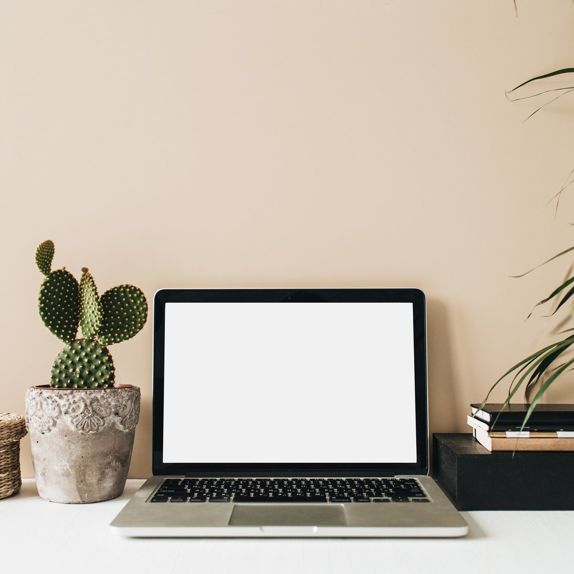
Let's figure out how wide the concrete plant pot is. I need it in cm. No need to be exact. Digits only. 12
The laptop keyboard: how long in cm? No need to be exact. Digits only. 28
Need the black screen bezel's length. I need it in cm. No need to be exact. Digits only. 31
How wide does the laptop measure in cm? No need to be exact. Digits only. 31
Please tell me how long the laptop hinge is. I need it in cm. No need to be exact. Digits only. 24
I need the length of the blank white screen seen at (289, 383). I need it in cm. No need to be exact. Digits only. 28
